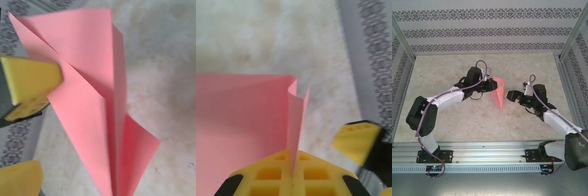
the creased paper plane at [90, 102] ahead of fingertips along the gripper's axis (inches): 2
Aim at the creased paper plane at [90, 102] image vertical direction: up
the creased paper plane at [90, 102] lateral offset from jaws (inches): left: 1
